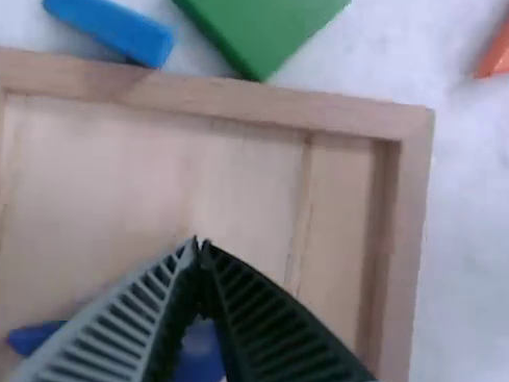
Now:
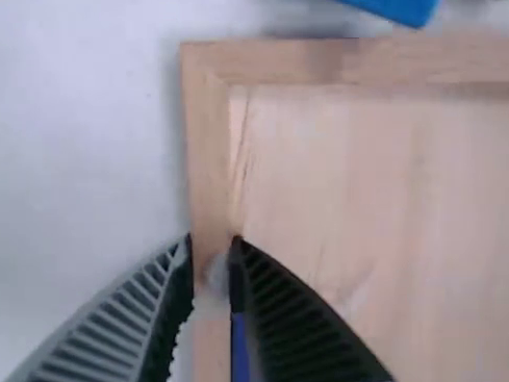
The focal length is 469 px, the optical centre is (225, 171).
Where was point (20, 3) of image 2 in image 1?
out of view
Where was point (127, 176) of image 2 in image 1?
out of view
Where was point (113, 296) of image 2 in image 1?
on the gripper
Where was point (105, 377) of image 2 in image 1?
on the gripper
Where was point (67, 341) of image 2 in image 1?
on the gripper
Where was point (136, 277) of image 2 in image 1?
on the gripper
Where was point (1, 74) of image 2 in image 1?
out of view
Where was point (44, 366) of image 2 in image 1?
on the gripper
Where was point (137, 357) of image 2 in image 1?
on the gripper
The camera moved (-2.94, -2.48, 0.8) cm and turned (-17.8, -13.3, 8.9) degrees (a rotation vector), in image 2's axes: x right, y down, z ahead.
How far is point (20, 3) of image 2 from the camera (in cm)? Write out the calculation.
Match in image 1: out of view, so can't triangulate
Depth by eye ≈ 10.8 cm
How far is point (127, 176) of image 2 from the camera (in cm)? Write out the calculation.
Match in image 1: out of view, so can't triangulate
Depth by eye ≈ 11.9 cm
